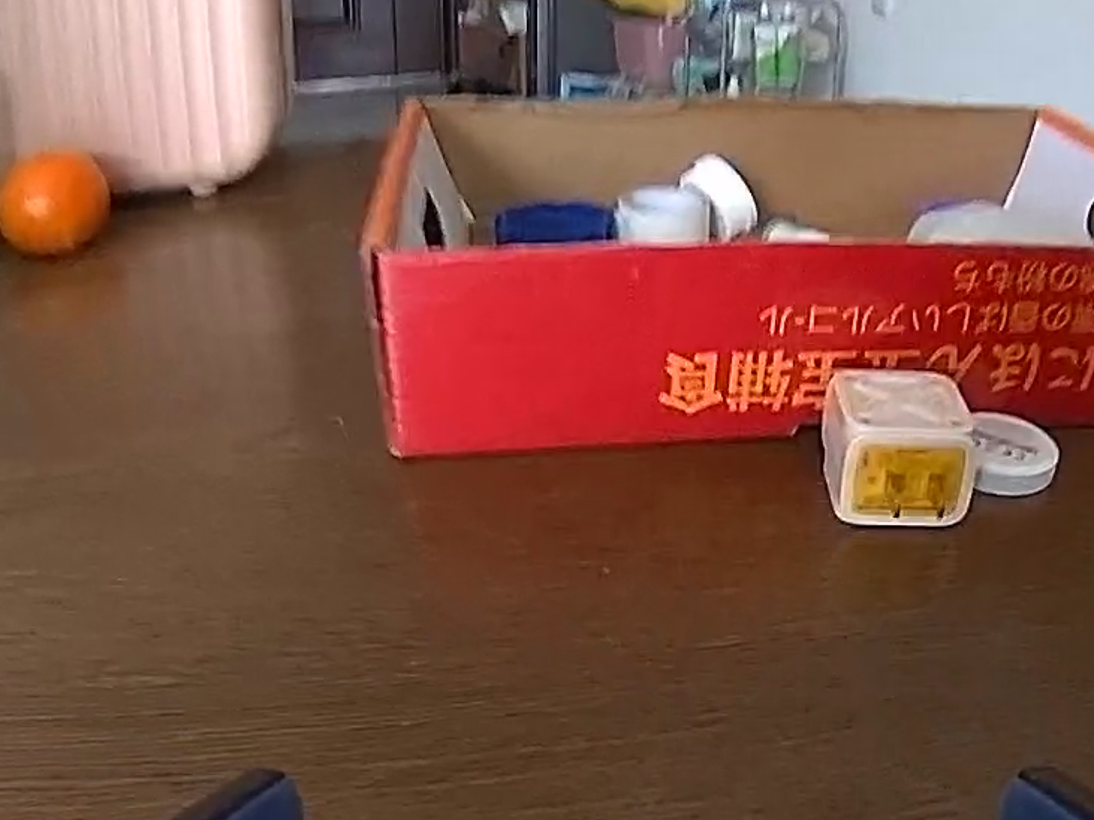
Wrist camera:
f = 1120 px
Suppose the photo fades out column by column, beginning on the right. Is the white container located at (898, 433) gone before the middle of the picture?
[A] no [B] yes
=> [B]
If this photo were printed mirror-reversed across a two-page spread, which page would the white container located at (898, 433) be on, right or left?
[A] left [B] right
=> [A]
